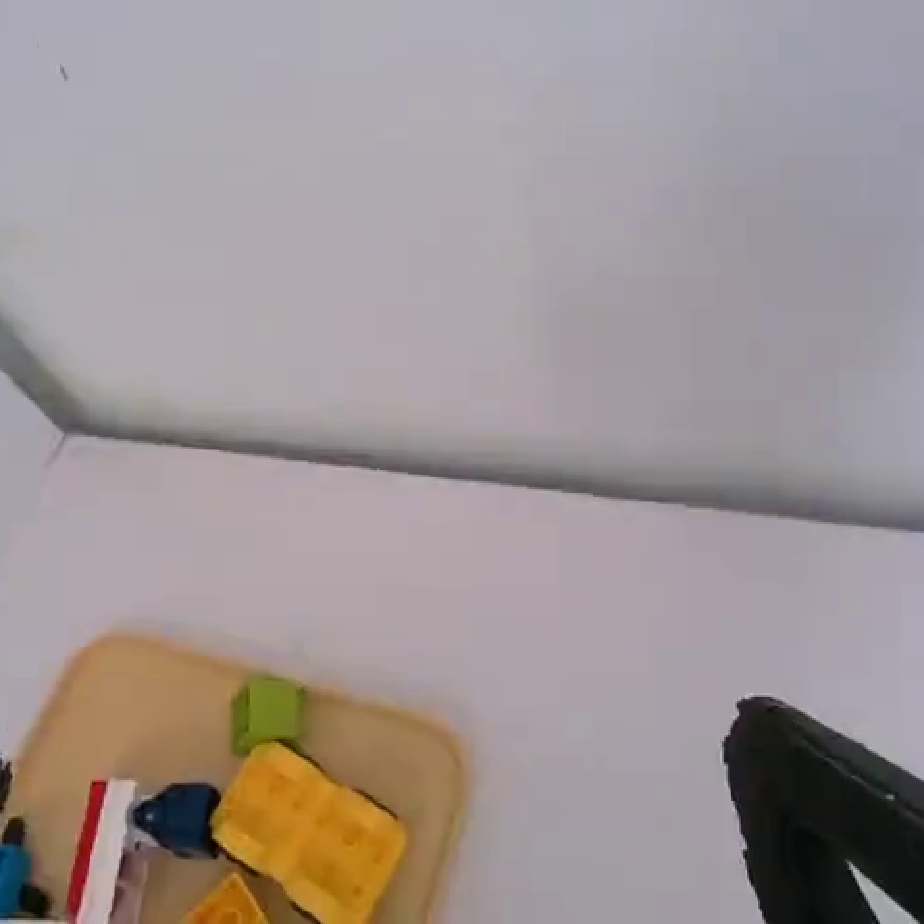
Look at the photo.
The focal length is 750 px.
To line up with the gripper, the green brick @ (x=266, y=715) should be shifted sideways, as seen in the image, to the right.
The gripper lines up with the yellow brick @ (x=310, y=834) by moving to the left.
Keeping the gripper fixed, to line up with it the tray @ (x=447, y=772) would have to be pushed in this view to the left.
